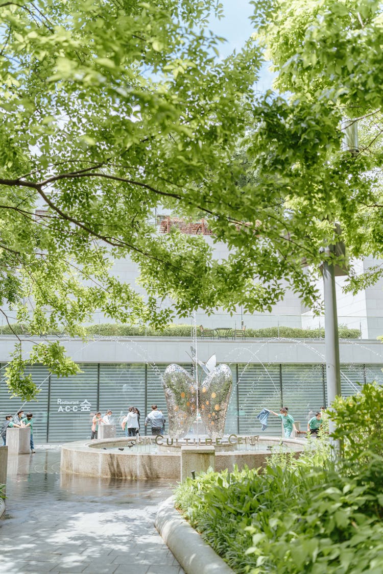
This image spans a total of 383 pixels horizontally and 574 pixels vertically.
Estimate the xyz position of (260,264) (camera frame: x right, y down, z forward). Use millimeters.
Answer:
(777, -254, 6262)

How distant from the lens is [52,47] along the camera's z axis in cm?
432

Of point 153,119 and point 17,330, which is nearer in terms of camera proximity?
point 153,119

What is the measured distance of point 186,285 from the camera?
7.64 metres

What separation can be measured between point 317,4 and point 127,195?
3395mm

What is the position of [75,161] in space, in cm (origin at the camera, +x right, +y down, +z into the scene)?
(-122, -132, 583)

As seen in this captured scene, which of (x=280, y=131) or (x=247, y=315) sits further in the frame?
(x=247, y=315)

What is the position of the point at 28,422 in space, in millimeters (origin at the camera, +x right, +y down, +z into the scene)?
(-6335, 5291, 21562)

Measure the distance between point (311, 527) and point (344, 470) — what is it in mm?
1035

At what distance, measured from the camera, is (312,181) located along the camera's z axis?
233 inches

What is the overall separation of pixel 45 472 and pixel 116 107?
42.5 ft

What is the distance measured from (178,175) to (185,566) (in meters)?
4.10

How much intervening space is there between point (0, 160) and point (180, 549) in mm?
4659

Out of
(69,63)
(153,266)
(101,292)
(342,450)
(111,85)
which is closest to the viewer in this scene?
(69,63)

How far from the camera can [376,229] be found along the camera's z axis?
844 centimetres

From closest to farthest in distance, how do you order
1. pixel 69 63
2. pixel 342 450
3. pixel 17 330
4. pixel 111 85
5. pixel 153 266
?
pixel 69 63, pixel 111 85, pixel 342 450, pixel 153 266, pixel 17 330

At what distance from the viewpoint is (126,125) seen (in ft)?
14.0

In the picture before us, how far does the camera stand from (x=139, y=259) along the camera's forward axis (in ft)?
27.3

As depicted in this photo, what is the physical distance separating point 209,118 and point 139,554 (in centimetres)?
512

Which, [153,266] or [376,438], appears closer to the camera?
[376,438]

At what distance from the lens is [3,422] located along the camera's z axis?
2480cm

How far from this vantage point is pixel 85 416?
25562 mm

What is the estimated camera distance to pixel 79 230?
801 centimetres
